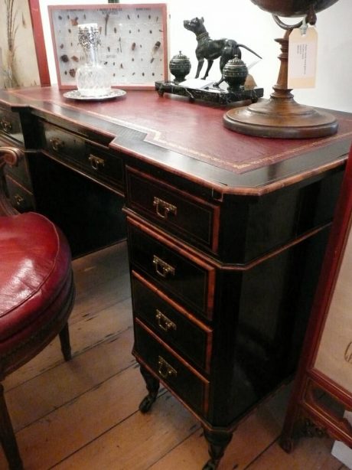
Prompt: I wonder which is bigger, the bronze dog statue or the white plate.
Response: bronze dog statue

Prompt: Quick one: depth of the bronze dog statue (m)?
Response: 1.98

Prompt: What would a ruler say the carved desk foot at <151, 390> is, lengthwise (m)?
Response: 0.12

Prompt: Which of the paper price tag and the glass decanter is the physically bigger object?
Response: glass decanter

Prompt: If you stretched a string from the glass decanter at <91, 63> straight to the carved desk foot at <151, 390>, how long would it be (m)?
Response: 1.11

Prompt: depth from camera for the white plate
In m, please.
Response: 2.06

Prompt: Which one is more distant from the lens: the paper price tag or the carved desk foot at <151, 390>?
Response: carved desk foot

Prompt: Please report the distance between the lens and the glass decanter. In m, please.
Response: 2.14

